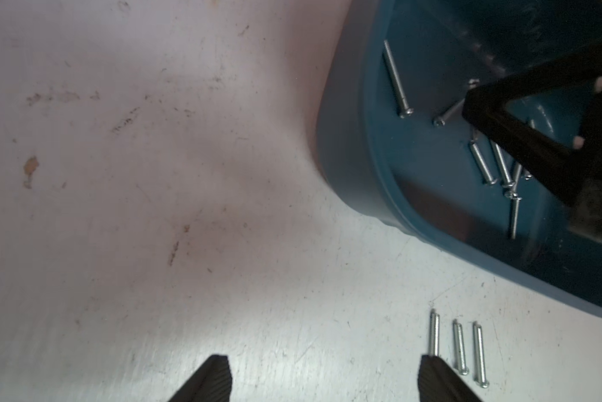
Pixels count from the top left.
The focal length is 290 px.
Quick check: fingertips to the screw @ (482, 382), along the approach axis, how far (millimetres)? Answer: 75
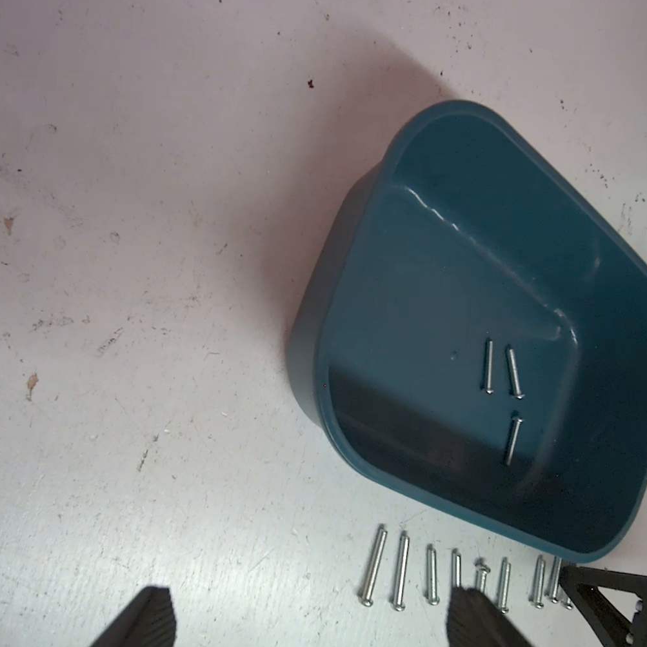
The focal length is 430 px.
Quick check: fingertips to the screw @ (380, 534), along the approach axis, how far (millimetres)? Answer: 132
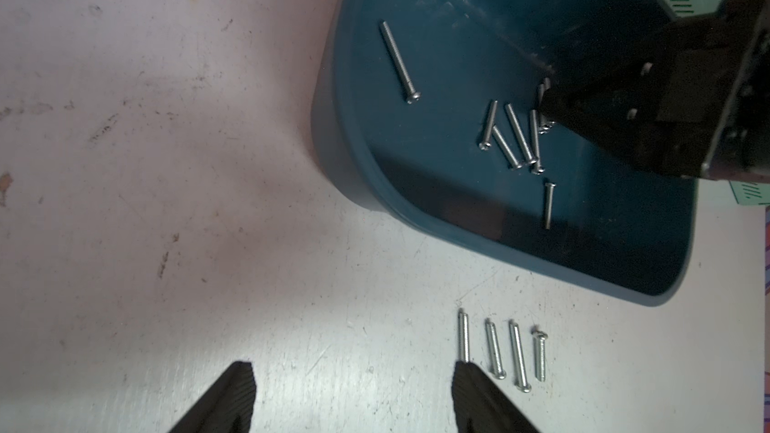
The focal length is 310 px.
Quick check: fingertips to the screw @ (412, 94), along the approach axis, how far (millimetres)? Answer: 117
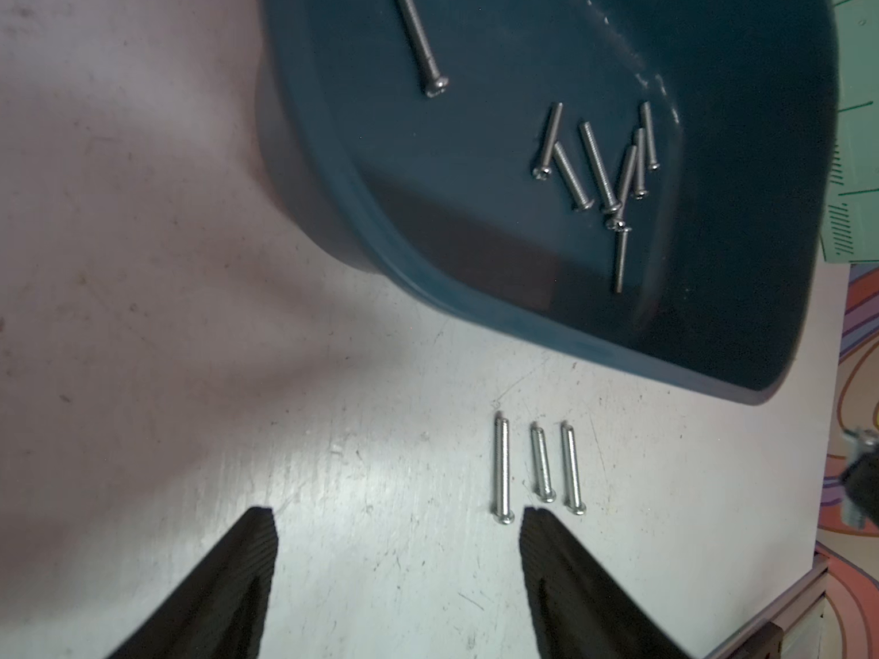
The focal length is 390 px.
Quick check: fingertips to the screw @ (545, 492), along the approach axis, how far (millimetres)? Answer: 64
